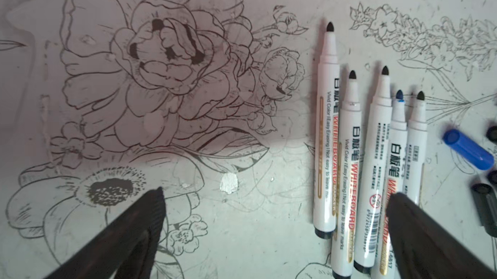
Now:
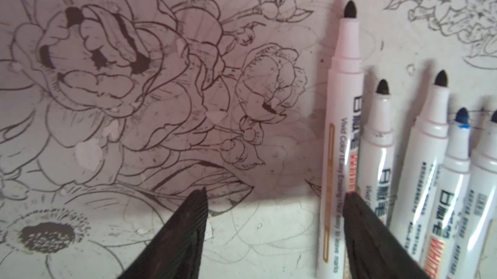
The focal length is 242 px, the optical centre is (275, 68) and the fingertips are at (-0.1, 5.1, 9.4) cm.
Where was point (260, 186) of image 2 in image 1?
[274, 147]
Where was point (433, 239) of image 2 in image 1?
[390, 179]
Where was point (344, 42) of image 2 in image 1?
[327, 45]
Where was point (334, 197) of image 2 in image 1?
[324, 147]
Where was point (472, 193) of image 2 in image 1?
[410, 146]
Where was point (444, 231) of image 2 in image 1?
[396, 172]
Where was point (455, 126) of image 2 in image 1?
[395, 100]
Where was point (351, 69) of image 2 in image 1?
[332, 61]
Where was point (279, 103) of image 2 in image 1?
[287, 87]
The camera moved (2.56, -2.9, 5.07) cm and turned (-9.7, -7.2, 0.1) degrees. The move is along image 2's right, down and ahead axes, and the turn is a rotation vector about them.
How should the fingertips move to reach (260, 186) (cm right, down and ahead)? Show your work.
In image 1: (274, 147)
Lens distortion: small
With the camera's turn undone = (274, 147) rotated by (9.7, 7.2, -0.1) degrees = (304, 104)
Disparity in y = 104 - 186 = -82 px
Pixels from centre = 104 - 68 = 36 px
Depth = (focal length × move down - pixels from centre × move ahead) / disparity = (242 × (-2.9) - 36 × 5.07) / (-82) = (-701.8 - 182.52) / (-82) = -884.32 / (-82) = 10.8 cm
Right of the camera ≈ -0.6 cm
Down from the camera ≈ 4.9 cm
From the fingertips = (right, down, depth) - fingertips = (-0.6, 4.9, 10.8) - (-0.1, 5.1, 9.4) = (-0.5, -0.2, 1.4) cm
Between the fingers? maybe
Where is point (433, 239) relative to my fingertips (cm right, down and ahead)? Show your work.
In image 1: (390, 179)
Lens distortion: small
With the camera's turn undone = (390, 179) rotated by (9.7, 7.2, -0.1) degrees = (421, 138)
Disparity in y = 138 - 239 = -101 px
Pixels from centre = 138 - 68 = 70 px
Depth = (focal length × move down - pixels from centre × move ahead) / disparity = (242 × (-2.9) - 70 × 5.07) / (-101) = (-701.8 - 354.9) / (-101) = -1056.7 / (-101) = 10.5 cm
Right of the camera ≈ 6.9 cm
Down from the camera ≈ 7.0 cm
From the fingertips = (right, down, depth) - fingertips = (6.9, 7.0, 10.5) - (-0.1, 5.1, 9.4) = (7.0, 1.9, 1.1) cm
Between the fingers? no
